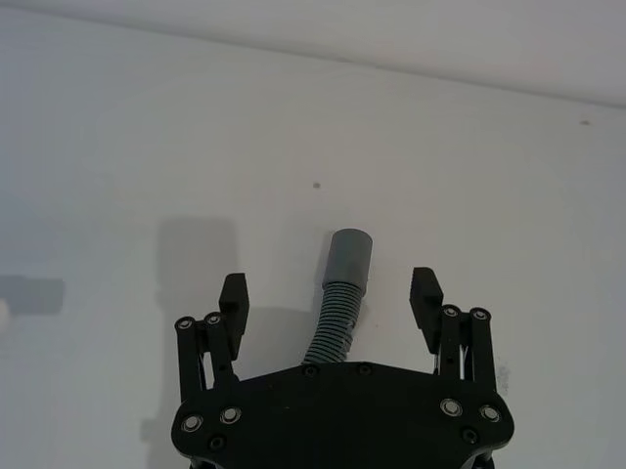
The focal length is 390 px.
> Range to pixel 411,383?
Roughly 111 millimetres.
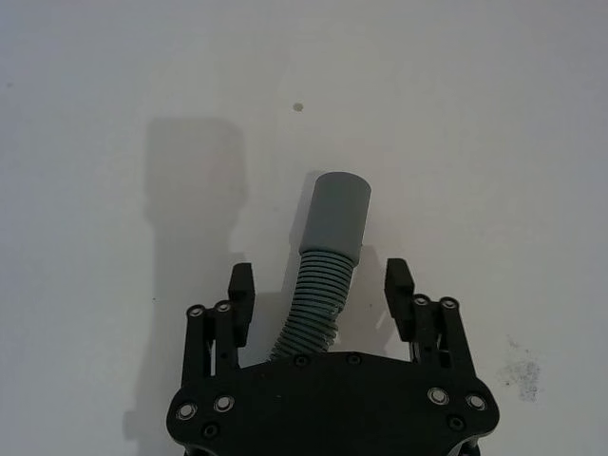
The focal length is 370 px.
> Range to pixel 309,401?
Roughly 106 millimetres.
